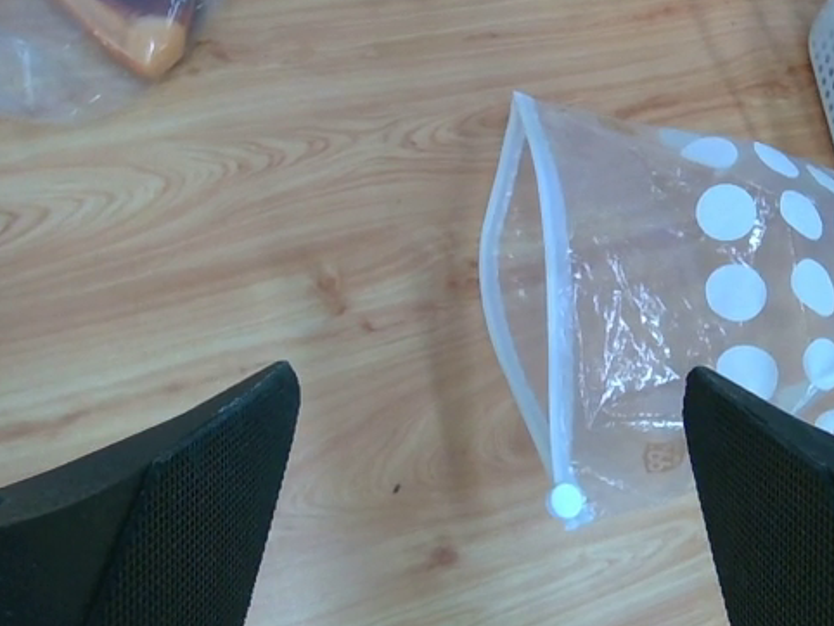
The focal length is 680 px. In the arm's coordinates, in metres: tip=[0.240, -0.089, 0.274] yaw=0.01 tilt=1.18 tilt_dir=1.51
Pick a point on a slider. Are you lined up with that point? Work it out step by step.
Slider: at (566, 500)
Going straight down, the gripper lands at: (412, 456)
Gap right in the image ≈ 0.065 m
Gap up in the image ≈ -0.025 m
Image right, in the arm's axes = (cos(yaw), sin(yaw)) = (cos(0.01), sin(0.01)) = (1.000, 0.010)
Image up, in the arm's axes = (-sin(yaw), cos(yaw)) = (-0.010, 1.000)
Move = gap right × image right + gap up × image up = 0.065 × (1.000, 0.010) + (-0.025) × (-0.010, 1.000) = (0.065, -0.024) m
Target = tip + move = (0.240, -0.089) + (0.065, -0.024) = (0.305, -0.113) m
Length of the move = √(0.065² + (-0.024)²) = 0.069 m
Lined up (within 0.02 m)? 0.069 ≥ 0.02, so no
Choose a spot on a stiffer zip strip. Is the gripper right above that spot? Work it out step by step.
Stiffer zip strip: at (558, 300)
Going straight down, the gripper lands at: (412, 456)
Gap right in the image ≈ 0.059 m
Gap up in the image ≈ 0.065 m
Image right, in the arm's axes = (cos(yaw), sin(yaw)) = (cos(0.01), sin(0.01)) = (1.000, 0.010)
Image up, in the arm's axes = (-sin(yaw), cos(yaw)) = (-0.010, 1.000)
Move = gap right × image right + gap up × image up = 0.059 × (1.000, 0.010) + 0.065 × (-0.010, 1.000) = (0.058, 0.066) m
Target = tip + move = (0.240, -0.089) + (0.058, 0.066) = (0.298, -0.023) m
Length of the move = √(0.058² + 0.066²) = 0.088 m
Lined up (within 0.02 m)? 0.088 ≥ 0.02, so no
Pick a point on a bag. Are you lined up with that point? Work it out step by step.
Bag: at (743, 315)
Going straight down, the gripper lands at: (412, 456)
Gap right in the image ≈ 0.150 m
Gap up in the image ≈ 0.062 m
Image right, in the arm's axes = (cos(yaw), sin(yaw)) = (cos(0.01), sin(0.01)) = (1.000, 0.010)
Image up, in the arm's axes = (-sin(yaw), cos(yaw)) = (-0.010, 1.000)
Move = gap right × image right + gap up × image up = 0.150 × (1.000, 0.010) + 0.062 × (-0.010, 1.000) = (0.149, 0.064) m
Target = tip + move = (0.240, -0.089) + (0.149, 0.064) = (0.389, -0.025) m
Length of the move = √(0.149² + 0.064²) = 0.162 m
Lined up (within 0.02 m)? 0.162 ≥ 0.02, so no
